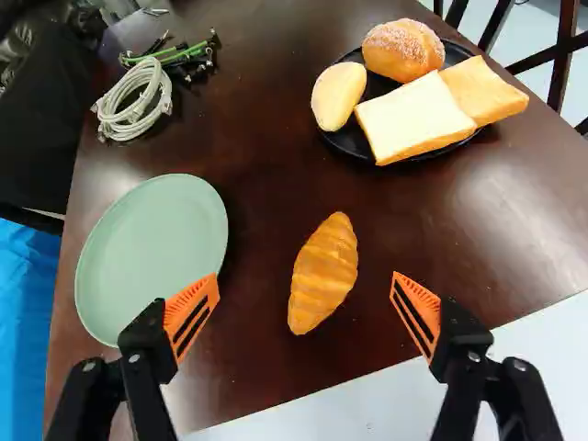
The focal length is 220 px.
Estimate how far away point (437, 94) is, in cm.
27.0
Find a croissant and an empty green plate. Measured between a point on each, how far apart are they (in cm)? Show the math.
Croissant: pixel (323, 274), depth ~ 22.0 cm
Empty green plate: pixel (153, 251), depth ~ 32.7 cm
Gap across the image ~ 24.4 cm
Depth gap = 32.7 - 22.0 = 10.7 cm
Distance = sqrt(gap across the image**2 + depth gap**2) = sqrt(24.4**2 + 10.7**2) = 26.6 cm
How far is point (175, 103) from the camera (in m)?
0.465
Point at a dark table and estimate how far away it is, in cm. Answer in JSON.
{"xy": [267, 390], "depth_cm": 23.3}
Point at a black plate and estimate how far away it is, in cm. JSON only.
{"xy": [351, 140], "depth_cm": 32.0}
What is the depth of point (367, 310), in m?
0.240
